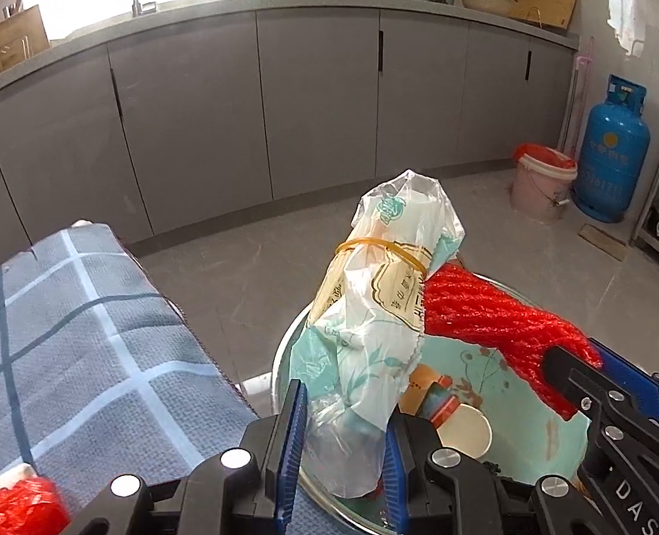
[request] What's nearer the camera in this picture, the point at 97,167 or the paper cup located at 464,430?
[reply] the paper cup located at 464,430
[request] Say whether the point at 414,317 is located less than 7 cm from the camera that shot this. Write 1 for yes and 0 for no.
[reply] 0
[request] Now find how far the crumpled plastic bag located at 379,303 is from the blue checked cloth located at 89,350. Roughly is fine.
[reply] ~23 cm
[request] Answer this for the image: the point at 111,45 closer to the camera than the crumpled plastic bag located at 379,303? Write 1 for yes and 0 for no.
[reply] 0
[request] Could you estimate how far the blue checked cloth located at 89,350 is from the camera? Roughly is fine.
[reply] ~22 cm
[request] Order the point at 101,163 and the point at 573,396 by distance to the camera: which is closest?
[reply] the point at 573,396
